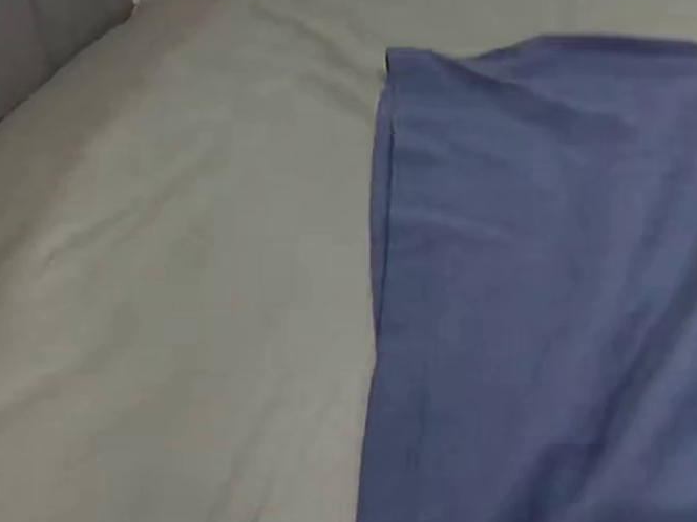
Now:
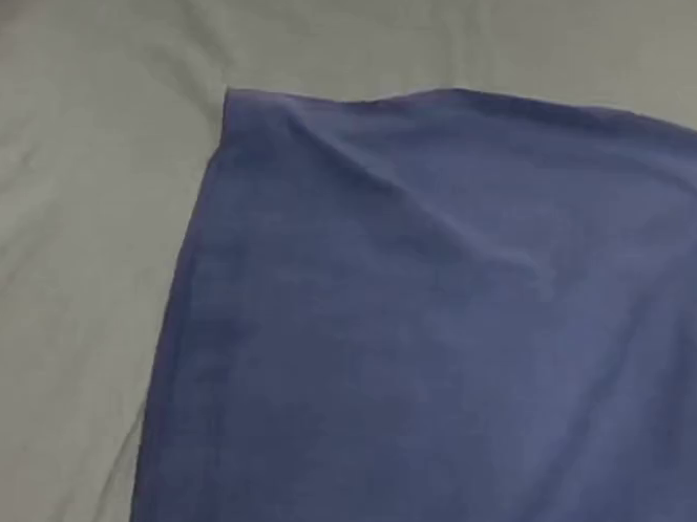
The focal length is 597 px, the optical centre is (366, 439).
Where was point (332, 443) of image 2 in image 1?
[518, 337]
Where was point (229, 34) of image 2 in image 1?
[367, 58]
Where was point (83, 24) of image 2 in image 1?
[230, 61]
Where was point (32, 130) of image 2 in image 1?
[205, 139]
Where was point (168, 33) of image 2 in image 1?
[312, 61]
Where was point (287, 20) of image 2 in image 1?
[415, 45]
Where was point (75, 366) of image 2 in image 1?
[278, 300]
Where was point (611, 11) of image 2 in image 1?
out of view
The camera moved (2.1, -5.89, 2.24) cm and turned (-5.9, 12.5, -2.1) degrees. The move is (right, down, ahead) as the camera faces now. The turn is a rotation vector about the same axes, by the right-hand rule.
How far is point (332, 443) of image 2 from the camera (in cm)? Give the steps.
Match in image 1: (518, 337)
Lens distortion: small
With the camera's turn undone = (518, 337) rotated by (5.9, -12.5, 2.1) degrees = (391, 280)
Shift in y = 280 - 443 = -163 px
Pixels from centre = 280 - 439 = -159 px
Depth = (focal length * move down - pixels from centre * move ahead) / shift = (597 * (-5.89) - (-159) * 2.24) / (-163) = (-3516.33 - (-356.16)) / (-163) = -3160.17 / (-163) = 19.4 cm
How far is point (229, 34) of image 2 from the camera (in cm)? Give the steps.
Match in image 1: (367, 58)
Lens distortion: too large to triangulate
Depth by eye: about 33.5 cm
